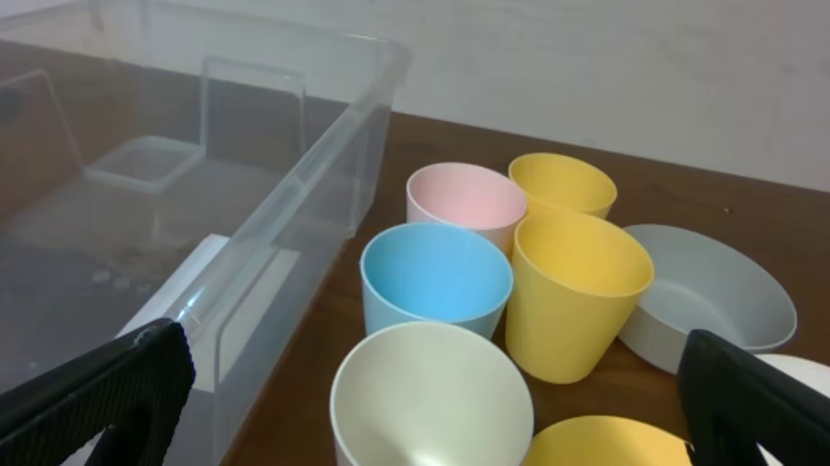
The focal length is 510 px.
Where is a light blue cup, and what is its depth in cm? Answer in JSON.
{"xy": [437, 271], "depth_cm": 29.6}
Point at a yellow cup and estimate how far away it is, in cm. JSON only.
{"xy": [583, 269], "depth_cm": 32.2}
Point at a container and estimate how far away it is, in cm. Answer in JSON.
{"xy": [164, 148], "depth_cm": 47.5}
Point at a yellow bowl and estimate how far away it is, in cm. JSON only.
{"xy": [591, 441], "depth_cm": 23.0}
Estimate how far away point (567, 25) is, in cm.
54.3
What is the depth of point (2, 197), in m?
0.364
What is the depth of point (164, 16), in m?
0.424
